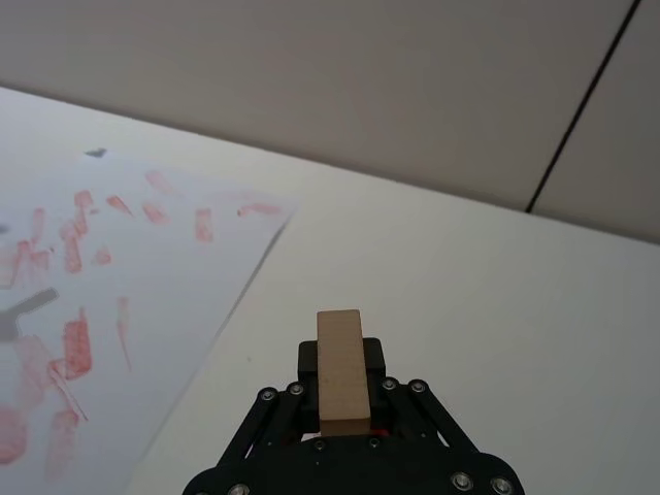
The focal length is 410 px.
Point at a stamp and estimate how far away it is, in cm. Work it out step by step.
Position in the image: (340, 372)
Edge pixels: (318, 373), (365, 371)
Size in the image = sqrt((365 - 318)^2 + (373 - 371)^2) = 47 px
True size ≈ 1.7 cm
Distance from the camera = focal length * true size / size in the image = 410 * 1.7 / 47 = 14.8 cm
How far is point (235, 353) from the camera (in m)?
0.249
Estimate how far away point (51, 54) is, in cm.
41.2
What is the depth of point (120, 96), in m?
0.426
